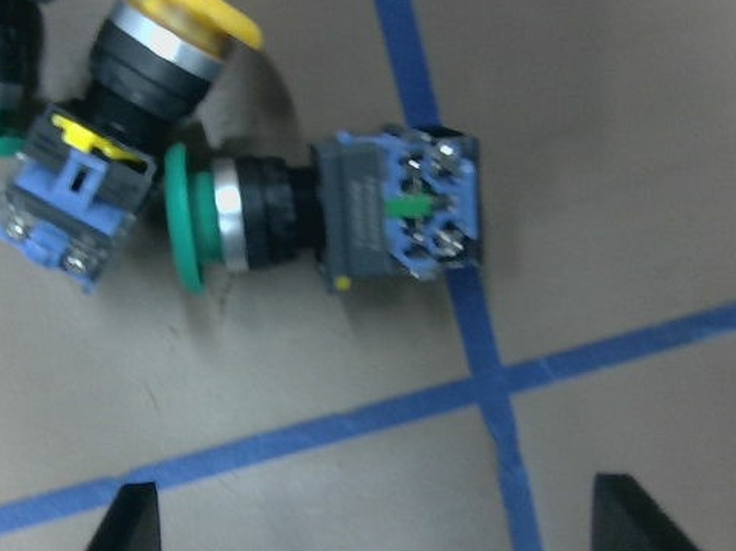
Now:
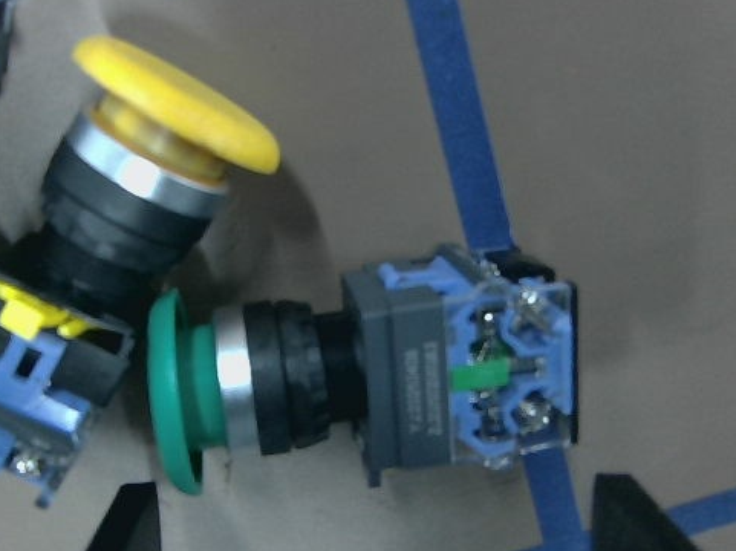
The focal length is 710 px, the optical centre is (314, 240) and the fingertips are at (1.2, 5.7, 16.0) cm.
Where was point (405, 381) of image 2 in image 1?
[351, 206]
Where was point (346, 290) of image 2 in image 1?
[312, 151]
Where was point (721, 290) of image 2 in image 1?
[603, 168]
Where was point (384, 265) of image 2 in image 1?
[340, 131]
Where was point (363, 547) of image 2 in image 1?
[328, 372]
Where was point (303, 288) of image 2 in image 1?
[280, 151]
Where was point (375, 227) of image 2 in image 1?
[335, 108]
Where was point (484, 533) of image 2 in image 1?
[423, 363]
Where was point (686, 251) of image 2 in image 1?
[574, 136]
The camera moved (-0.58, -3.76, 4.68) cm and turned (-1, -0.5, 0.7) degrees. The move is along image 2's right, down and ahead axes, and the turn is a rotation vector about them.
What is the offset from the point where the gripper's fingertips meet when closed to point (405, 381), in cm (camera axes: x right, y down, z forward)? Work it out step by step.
Match in image 1: (351, 206)
Lens distortion: small
Corrected for the turn = (351, 206) rotated by (1, 0.5, -0.7) degrees = (357, 193)
Disparity in y = 193 - 381 = -188 px
Pixels from centre = 193 - 240 = -47 px
Depth = (focal length * move down - pixels from centre * move ahead) / disparity = (710 * (-3.76) - (-47) * 4.68) / (-188) = (-2669.6 - (-219.96)) / (-188) = -2449.64 / (-188) = 13.0 cm
Right of the camera = (x - centre x) * depth / focal length = (405 - 314) * 13.0 / 710 = 1.7 cm
Down from the camera = (y - centre y) * depth / focal length = (381 - 240) * 13.0 / 710 = 2.6 cm
Offset = (right, down, depth) - fingertips = (1.7, 2.6, 13.0) - (1.2, 5.7, 16.0) = (0.5, -3.1, -3.0) cm
Would closing now pinch that exact spot? no
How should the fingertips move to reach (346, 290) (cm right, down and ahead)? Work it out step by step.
Match in image 1: (312, 151)
Lens distortion: small
Corrected for the turn = (312, 151) rotated by (1, 0.5, -0.7) degrees = (317, 138)
Disparity in y = 138 - 290 = -152 px
Pixels from centre = 138 - 240 = -102 px
Depth = (focal length * move down - pixels from centre * move ahead) / disparity = (710 * (-3.76) - (-102) * 4.68) / (-152) = (-2669.6 - (-477.36)) / (-152) = -2192.24 / (-152) = 14.4 cm
Right of the camera = (x - centre x) * depth / focal length = (346 - 314) * 14.4 / 710 = 0.6 cm
Down from the camera = (y - centre y) * depth / focal length = (290 - 240) * 14.4 / 710 = 1.0 cm
Offset = (right, down, depth) - fingertips = (0.6, 1.0, 14.4) - (1.2, 5.7, 16.0) = (-0.6, -4.7, -1.6) cm
Would closing now pinch that exact spot? no
